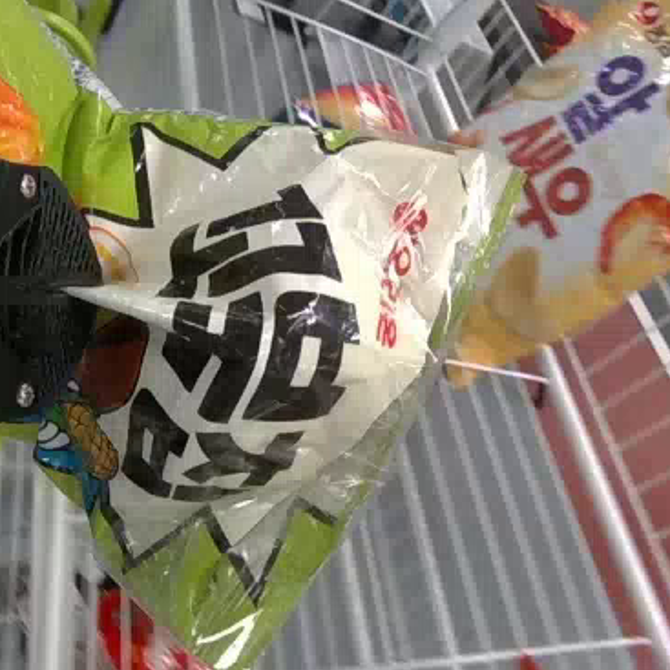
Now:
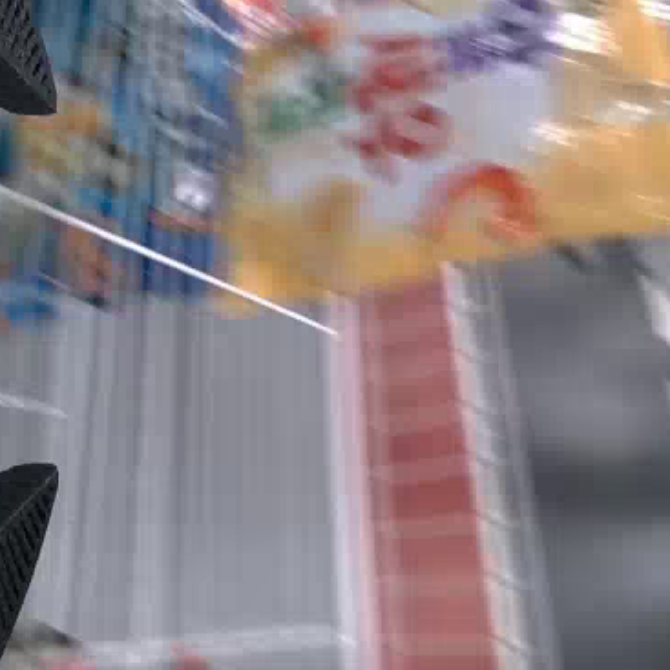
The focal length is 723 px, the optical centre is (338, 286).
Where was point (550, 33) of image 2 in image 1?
[651, 79]
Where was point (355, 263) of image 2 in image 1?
[551, 313]
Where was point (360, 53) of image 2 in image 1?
[505, 150]
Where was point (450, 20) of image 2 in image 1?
[568, 99]
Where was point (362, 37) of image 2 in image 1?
[503, 137]
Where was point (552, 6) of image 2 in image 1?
[644, 58]
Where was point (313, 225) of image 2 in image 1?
[506, 293]
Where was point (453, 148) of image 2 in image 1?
[602, 194]
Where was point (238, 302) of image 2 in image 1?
[464, 375]
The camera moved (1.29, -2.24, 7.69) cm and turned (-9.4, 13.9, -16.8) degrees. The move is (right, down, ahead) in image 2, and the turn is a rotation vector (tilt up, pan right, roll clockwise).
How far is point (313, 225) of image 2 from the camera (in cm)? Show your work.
Match in image 1: (506, 293)
Lens distortion: small
Without the rotation = (506, 293) rotated by (9.4, -13.9, 16.8) degrees = (339, 198)
Disparity in y = 198 − 225 = -27 px
Pixels from centre = 198 − 286 = -88 px
Depth = (focal length × move down − pixels from centre × move ahead) / disparity = (723 × (-2.24) − (-88) × 7.69) / (-27) = (-1619.52 − (-676.72)) / (-27) = -942.8 / (-27) = 34.9 cm
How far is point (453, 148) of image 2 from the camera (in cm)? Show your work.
Match in image 1: (602, 194)
Lens distortion: small
Without the rotation = (602, 194) rotated by (9.4, -13.9, 16.8) degrees = (454, 134)
Disparity in y = 134 − 148 = -14 px
Pixels from centre = 134 − 286 = -152 px
Depth = (focal length × move down − pixels from centre × move ahead) / disparity = (723 × (-2.24) − (-152) × 7.69) / (-14) = (-1619.52 − (-1168.88)) / (-14) = -450.64 / (-14) = 32.2 cm
